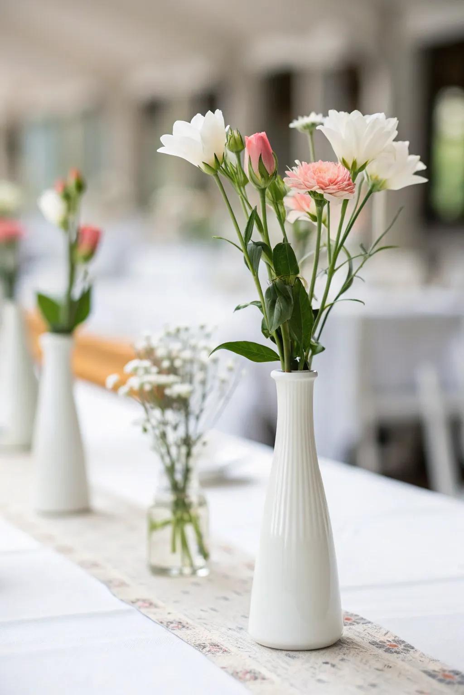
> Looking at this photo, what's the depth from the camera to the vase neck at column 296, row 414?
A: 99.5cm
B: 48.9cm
A
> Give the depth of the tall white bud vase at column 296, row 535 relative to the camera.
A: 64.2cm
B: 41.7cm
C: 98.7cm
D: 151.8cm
C
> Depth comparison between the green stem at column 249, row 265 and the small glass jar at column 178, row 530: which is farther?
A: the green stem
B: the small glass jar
B
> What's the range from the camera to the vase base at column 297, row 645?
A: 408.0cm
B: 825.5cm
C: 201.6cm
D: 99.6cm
D
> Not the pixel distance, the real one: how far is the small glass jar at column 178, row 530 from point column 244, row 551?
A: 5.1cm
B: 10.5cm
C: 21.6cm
B
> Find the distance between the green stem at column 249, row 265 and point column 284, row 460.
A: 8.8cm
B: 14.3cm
B
